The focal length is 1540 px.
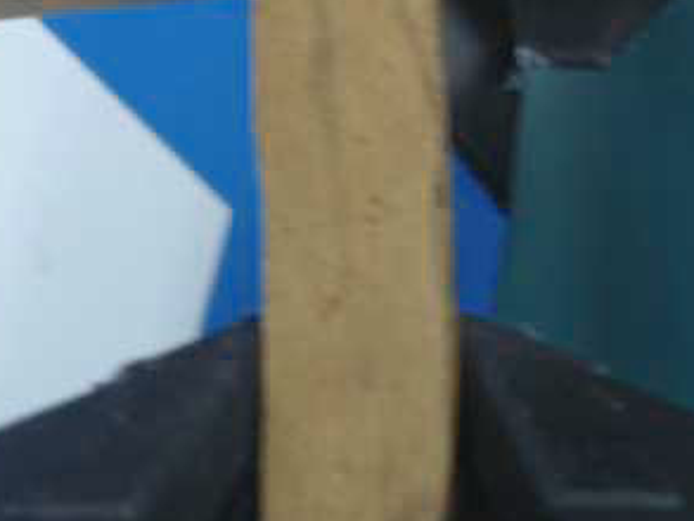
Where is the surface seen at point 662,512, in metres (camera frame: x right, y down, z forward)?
(0.017, 0.013, 0.081)

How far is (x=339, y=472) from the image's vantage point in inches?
5.02

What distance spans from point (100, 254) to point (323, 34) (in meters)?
0.352

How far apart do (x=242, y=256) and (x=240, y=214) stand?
0.018 m

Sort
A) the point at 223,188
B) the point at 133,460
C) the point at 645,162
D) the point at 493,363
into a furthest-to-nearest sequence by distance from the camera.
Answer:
the point at 645,162 → the point at 223,188 → the point at 493,363 → the point at 133,460

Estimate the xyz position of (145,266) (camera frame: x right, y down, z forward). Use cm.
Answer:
(-6.5, 0.2, 49.7)

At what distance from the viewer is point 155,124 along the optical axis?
536 millimetres

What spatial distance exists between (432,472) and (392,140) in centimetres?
2.9

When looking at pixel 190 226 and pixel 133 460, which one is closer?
pixel 133 460

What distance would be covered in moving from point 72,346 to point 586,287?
0.827 feet

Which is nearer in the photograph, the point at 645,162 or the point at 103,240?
the point at 103,240

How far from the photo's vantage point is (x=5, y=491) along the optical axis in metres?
0.084

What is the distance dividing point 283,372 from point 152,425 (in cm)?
3.3

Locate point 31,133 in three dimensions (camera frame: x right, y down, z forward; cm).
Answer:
(-9.7, -3.9, 47.8)

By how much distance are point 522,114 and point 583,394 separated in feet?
2.139

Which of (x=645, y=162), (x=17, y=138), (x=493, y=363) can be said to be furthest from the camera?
(x=645, y=162)

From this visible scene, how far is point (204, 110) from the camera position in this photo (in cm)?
56.4

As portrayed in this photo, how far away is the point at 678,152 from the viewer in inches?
25.46

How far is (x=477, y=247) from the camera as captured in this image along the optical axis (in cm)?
69.3

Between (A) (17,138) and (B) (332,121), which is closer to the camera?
(B) (332,121)

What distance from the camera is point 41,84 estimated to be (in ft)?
1.610

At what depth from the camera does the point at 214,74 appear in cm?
57.8

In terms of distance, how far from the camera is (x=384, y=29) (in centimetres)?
13.8
